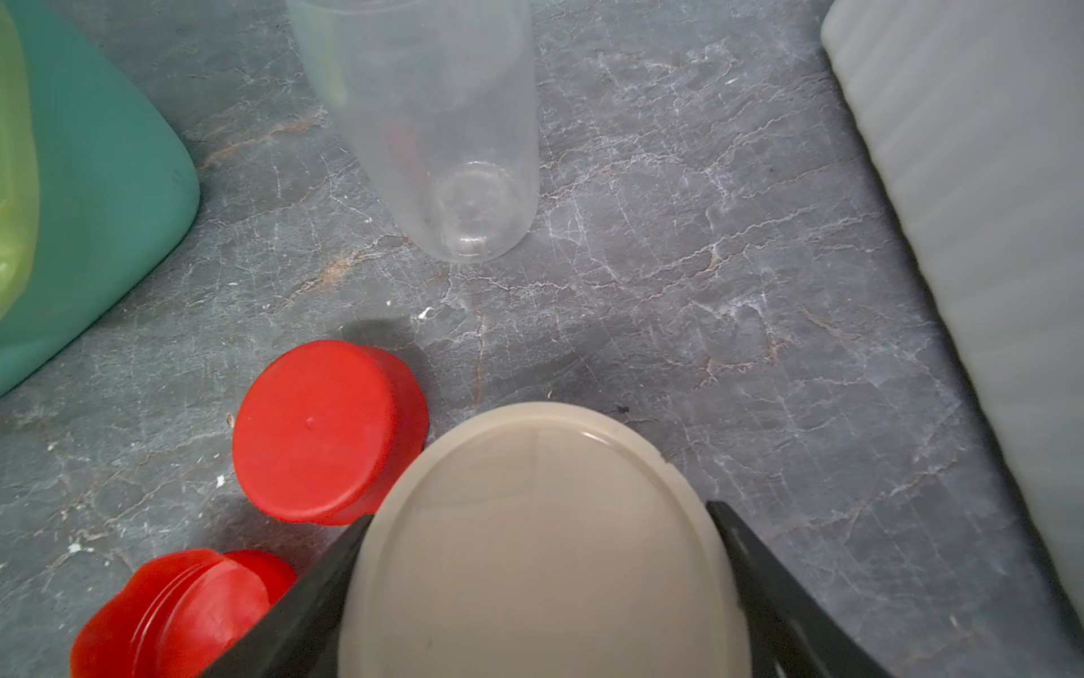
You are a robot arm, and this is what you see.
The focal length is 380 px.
- Ignore everything else; how wide is the lid near <314, 431>, in mm? Write numbers in words.
- Sixty-three millimetres
